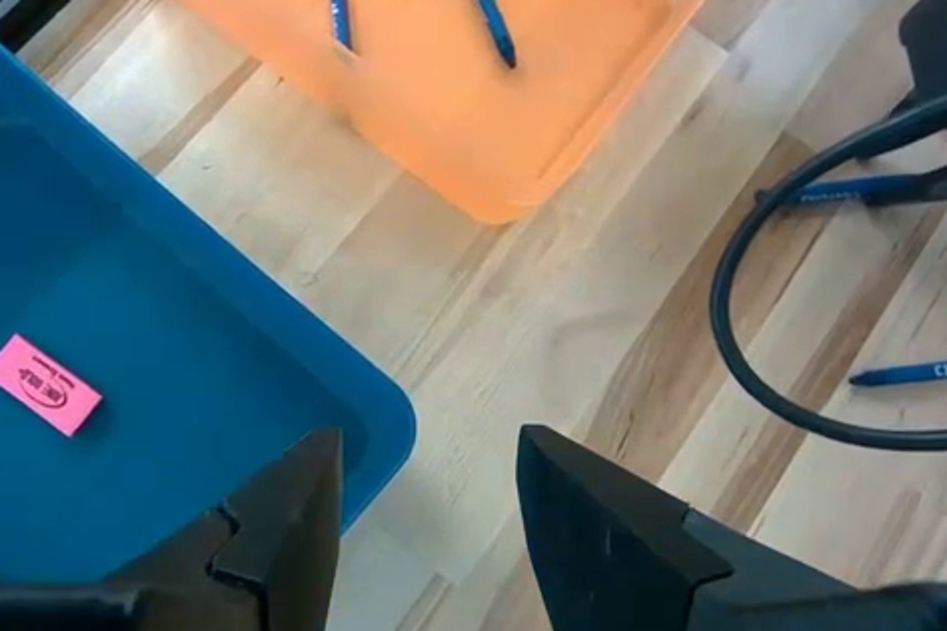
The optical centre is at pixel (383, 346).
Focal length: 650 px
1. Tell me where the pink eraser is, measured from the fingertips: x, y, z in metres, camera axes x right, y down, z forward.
(-0.160, -0.006, 0.163)
